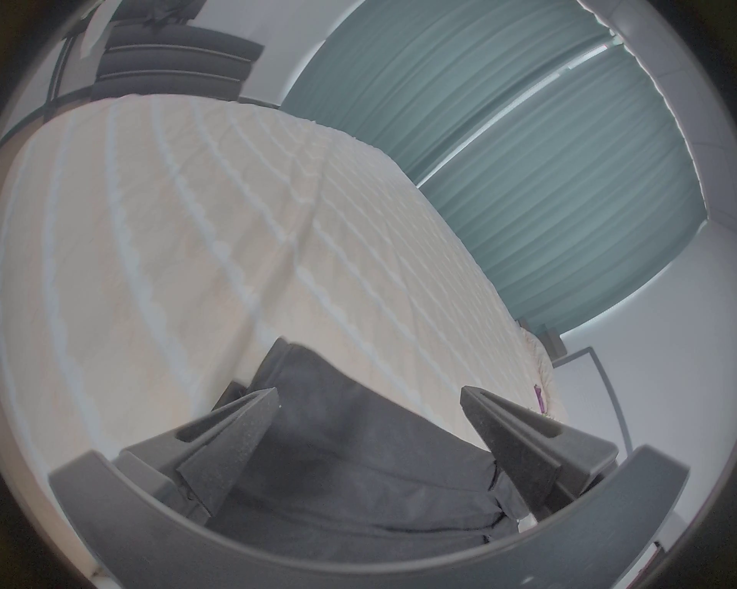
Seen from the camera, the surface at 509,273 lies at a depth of 1366mm.
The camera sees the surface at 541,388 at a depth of 792mm.
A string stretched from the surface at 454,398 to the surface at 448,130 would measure 1566mm.
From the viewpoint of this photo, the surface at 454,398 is 285mm away.
